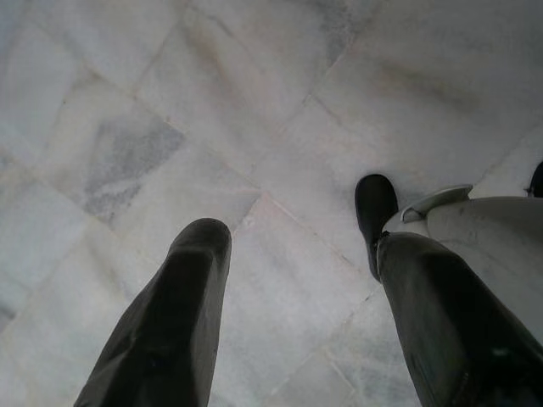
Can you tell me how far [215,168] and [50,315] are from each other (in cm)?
52.0

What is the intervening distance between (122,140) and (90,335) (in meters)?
0.440

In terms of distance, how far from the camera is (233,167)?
66.5 centimetres

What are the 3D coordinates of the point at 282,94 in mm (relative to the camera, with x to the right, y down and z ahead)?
(15, -200, 636)

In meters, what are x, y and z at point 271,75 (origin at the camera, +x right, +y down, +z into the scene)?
(-0.005, -0.235, 0.637)

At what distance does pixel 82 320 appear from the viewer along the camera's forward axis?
0.766 metres

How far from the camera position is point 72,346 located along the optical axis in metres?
0.780

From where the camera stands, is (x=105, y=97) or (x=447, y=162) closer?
(x=447, y=162)

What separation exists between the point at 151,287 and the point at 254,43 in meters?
0.634

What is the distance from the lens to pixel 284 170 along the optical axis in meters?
0.649

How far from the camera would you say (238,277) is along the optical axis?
2.255 ft

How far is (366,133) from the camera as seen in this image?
24.37 inches

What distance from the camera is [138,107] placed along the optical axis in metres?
0.684

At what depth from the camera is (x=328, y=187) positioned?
0.639 meters

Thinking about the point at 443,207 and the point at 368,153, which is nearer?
the point at 443,207

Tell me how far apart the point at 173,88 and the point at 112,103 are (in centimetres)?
13.4

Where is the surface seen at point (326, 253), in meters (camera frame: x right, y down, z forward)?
(0.097, 0.095, 0.653)

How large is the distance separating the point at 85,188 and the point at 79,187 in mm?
14

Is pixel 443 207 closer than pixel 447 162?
Yes

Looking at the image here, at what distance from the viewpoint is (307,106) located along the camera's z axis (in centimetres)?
63.1

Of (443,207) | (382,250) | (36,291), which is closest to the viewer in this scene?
(382,250)

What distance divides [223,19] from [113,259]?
0.532 metres

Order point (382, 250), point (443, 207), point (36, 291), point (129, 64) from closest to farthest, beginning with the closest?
point (382, 250) → point (443, 207) → point (129, 64) → point (36, 291)
